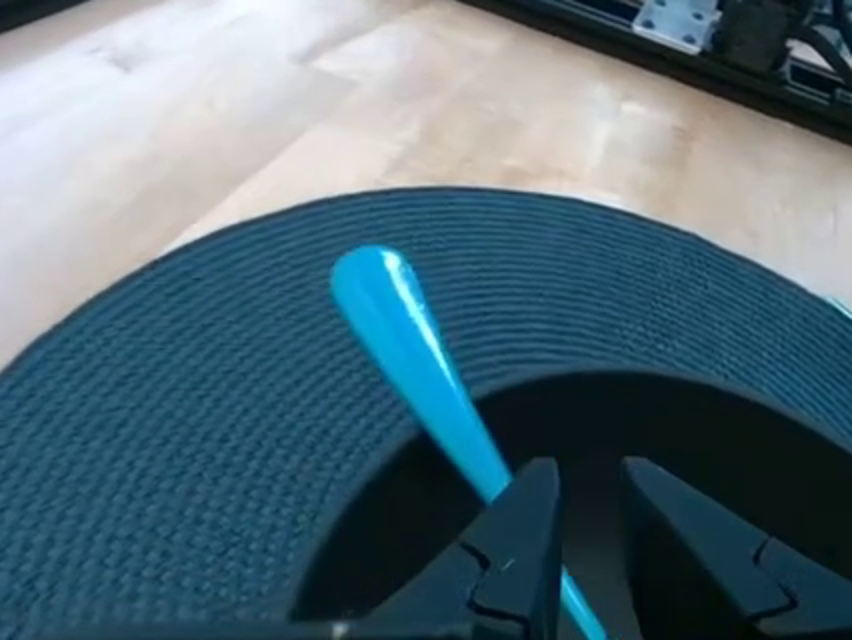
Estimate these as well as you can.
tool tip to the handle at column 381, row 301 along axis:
2.7 centimeters
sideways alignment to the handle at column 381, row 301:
left: 3.8 centimeters
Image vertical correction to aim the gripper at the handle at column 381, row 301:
up
